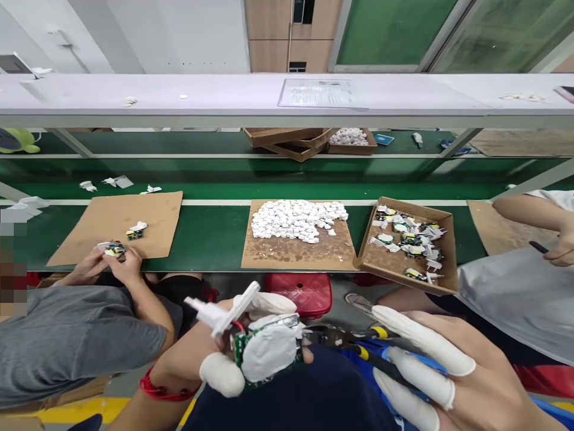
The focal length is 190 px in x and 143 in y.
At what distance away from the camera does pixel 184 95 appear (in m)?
0.467

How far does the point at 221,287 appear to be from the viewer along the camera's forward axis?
4.119 feet

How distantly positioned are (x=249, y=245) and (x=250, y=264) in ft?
0.278

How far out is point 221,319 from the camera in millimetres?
127

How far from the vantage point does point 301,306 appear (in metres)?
0.814

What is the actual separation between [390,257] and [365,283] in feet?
2.365

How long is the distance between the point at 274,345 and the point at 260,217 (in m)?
0.575

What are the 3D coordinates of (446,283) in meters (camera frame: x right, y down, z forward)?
(0.465, 0.261, 0.589)

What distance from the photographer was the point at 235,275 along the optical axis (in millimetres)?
1265

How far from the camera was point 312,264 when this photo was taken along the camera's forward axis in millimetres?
629

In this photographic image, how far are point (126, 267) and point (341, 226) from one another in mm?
713

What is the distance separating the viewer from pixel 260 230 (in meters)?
0.663

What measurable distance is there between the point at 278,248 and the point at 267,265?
8.1 cm

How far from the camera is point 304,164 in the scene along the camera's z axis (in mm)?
1143

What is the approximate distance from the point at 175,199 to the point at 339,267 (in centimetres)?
71.7

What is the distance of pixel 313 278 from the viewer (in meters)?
0.868

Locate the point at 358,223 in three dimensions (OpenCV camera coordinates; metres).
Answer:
(0.273, 0.041, 0.747)

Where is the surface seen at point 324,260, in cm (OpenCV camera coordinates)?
(12.2, 19.9, 63.7)
